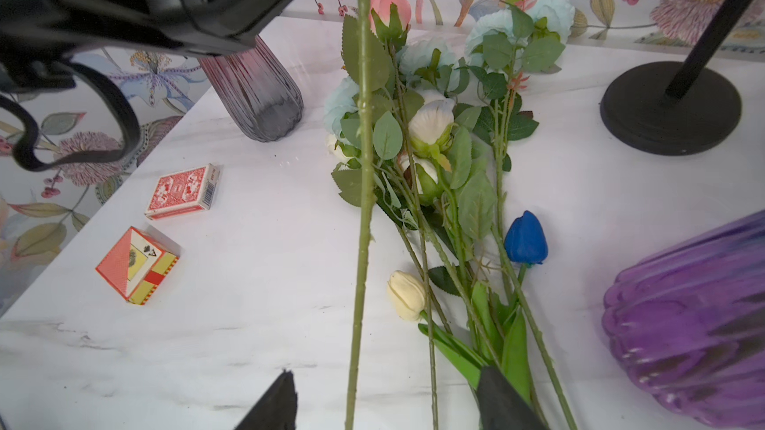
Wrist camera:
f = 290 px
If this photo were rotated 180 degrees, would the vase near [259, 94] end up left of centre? No
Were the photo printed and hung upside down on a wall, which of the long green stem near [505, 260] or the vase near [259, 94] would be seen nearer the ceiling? The long green stem
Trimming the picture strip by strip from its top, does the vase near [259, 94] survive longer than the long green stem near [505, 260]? No
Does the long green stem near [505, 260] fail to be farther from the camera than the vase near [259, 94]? Yes
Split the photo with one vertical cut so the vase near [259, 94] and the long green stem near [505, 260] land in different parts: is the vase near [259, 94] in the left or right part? Left
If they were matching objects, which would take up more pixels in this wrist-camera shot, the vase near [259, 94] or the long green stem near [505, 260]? The long green stem
